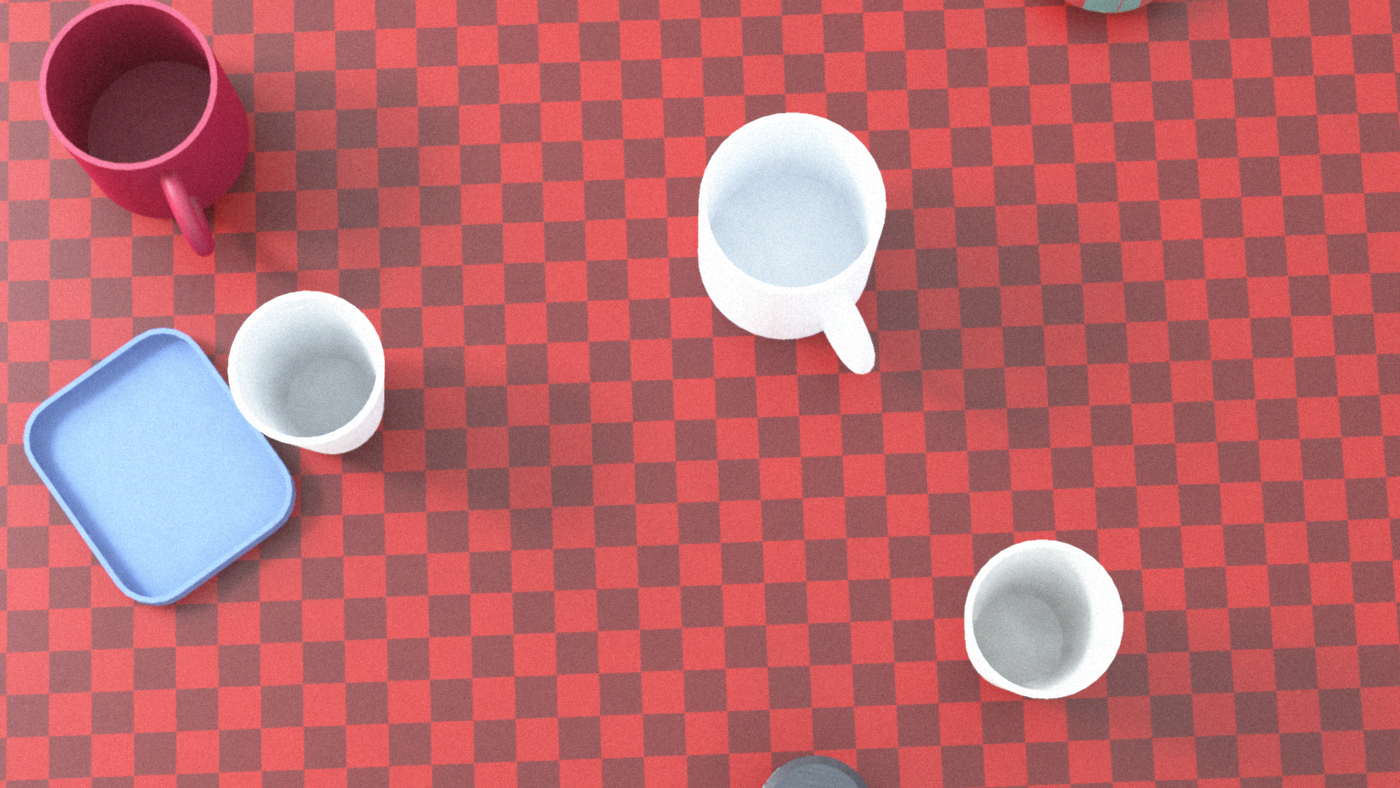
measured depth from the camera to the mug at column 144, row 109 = 4.8 ft
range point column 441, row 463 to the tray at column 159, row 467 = 0.5 ft
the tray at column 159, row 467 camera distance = 4.7 ft
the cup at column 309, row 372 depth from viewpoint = 4.7 ft
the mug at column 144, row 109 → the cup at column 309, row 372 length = 0.5 ft
